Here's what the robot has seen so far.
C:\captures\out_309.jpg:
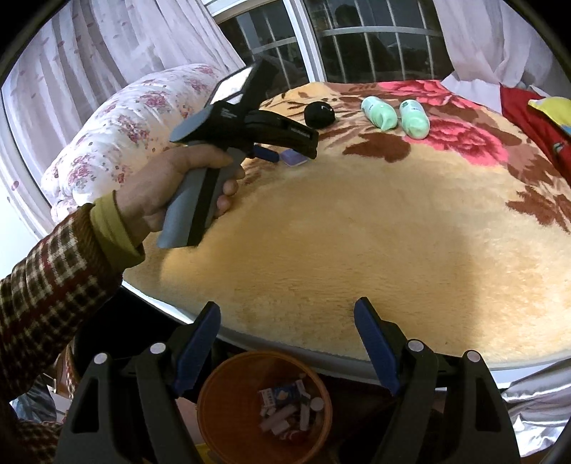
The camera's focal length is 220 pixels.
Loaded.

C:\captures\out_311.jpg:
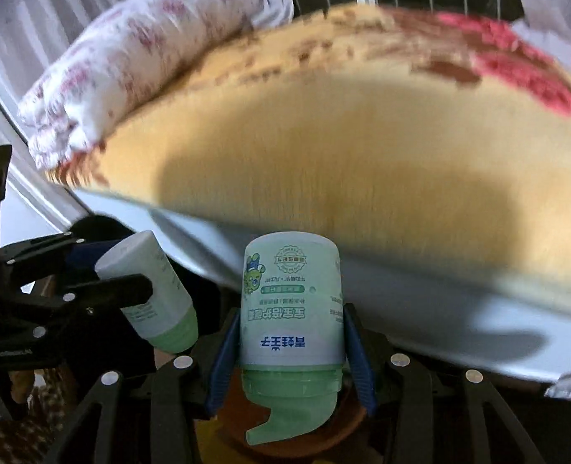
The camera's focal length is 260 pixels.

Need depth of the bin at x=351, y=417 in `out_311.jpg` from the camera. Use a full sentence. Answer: The camera depth at the bin at x=351, y=417 in `out_311.jpg` is 27.2 centimetres.
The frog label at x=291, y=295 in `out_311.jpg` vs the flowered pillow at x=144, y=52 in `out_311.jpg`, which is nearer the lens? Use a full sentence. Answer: Between the frog label at x=291, y=295 in `out_311.jpg` and the flowered pillow at x=144, y=52 in `out_311.jpg`, the one more in the foreground is the frog label.
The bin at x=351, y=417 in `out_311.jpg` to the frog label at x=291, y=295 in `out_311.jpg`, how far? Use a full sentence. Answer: The direct distance between the bin at x=351, y=417 in `out_311.jpg` and the frog label at x=291, y=295 in `out_311.jpg` works out to 29.8 centimetres.
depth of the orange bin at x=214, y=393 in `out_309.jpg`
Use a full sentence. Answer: The depth of the orange bin at x=214, y=393 in `out_309.jpg` is 34.4 centimetres.
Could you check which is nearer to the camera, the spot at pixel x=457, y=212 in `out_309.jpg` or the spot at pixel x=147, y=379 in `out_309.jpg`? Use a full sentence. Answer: Checking the spot at pixel x=457, y=212 in `out_309.jpg` against the spot at pixel x=147, y=379 in `out_309.jpg`, the one with less depth is the spot at pixel x=147, y=379 in `out_309.jpg`.
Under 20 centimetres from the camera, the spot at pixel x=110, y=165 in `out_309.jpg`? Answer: no
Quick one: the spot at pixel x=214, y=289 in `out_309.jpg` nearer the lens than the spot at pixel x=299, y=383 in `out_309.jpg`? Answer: yes
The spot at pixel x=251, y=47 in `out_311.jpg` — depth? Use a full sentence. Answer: The distance between the lens and the spot at pixel x=251, y=47 in `out_311.jpg` is 44.0 centimetres.
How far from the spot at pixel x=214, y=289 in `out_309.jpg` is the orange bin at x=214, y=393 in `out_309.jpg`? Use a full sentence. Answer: The Euclidean distance from the orange bin at x=214, y=393 in `out_309.jpg` to the spot at pixel x=214, y=289 in `out_309.jpg` measures 31.6 centimetres.
